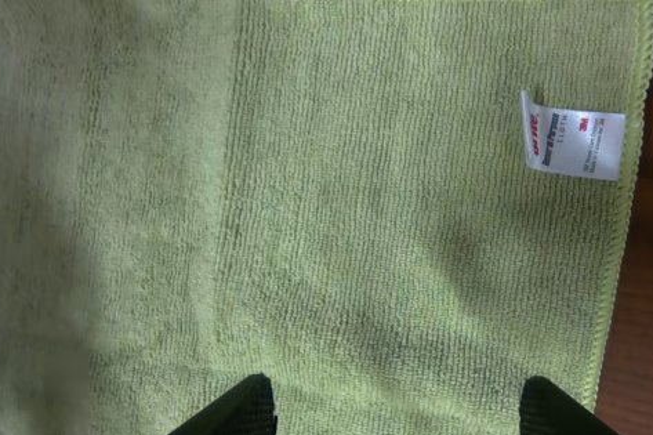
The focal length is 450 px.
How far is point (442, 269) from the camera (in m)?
0.160
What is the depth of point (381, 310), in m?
0.165
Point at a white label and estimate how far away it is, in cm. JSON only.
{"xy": [573, 138], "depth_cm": 15.0}
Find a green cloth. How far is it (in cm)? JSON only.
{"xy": [254, 205], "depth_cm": 17.2}
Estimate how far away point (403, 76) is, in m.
0.160
